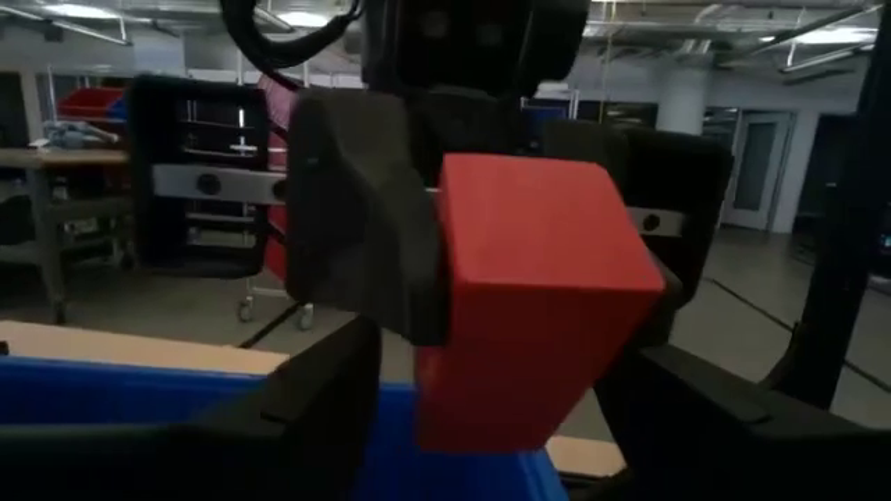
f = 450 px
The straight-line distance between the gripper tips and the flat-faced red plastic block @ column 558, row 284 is 48 mm.
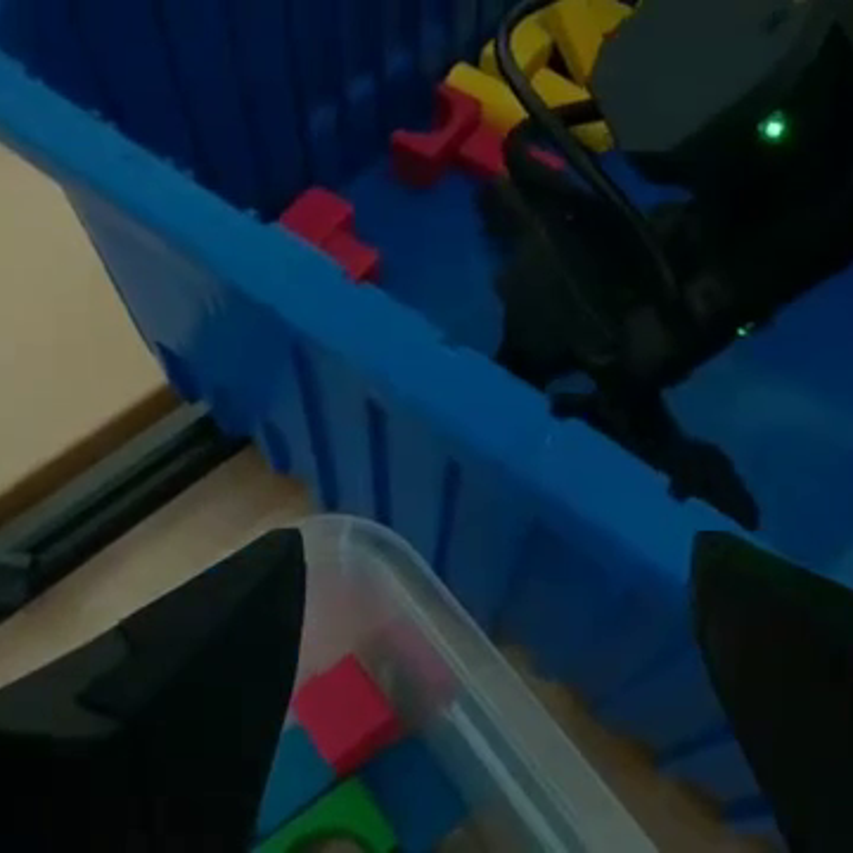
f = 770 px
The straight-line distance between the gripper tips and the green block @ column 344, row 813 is 222 mm.
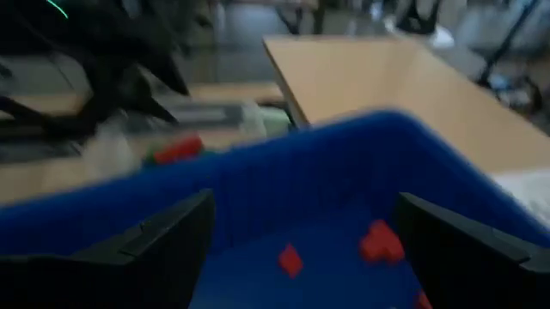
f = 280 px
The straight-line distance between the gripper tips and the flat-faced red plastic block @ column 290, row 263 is 363 mm.
